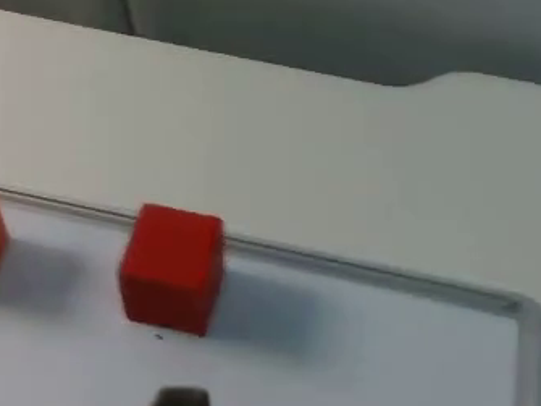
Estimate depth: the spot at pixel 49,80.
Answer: Somewhere near 0.704 metres.
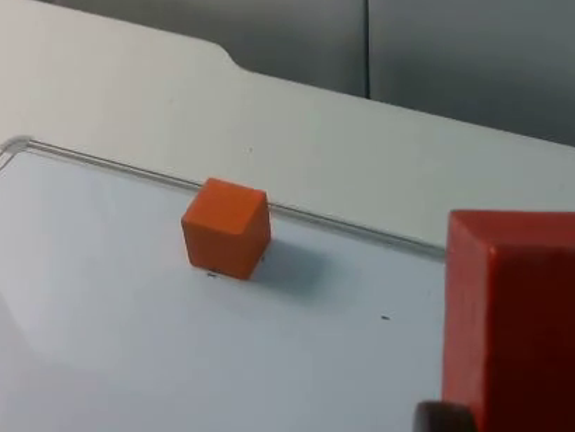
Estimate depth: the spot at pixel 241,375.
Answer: Somewhere near 0.595 metres.
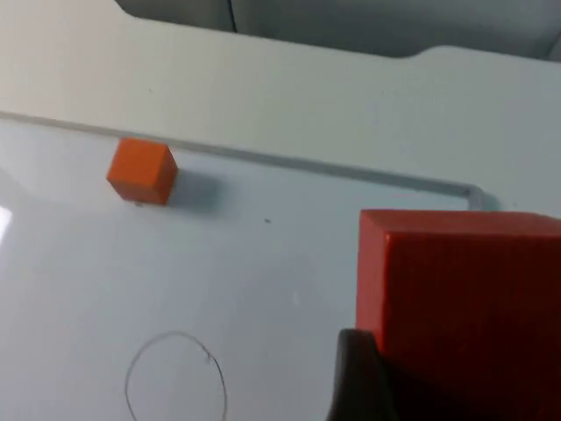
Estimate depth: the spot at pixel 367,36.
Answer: Somewhere near 0.692 metres.
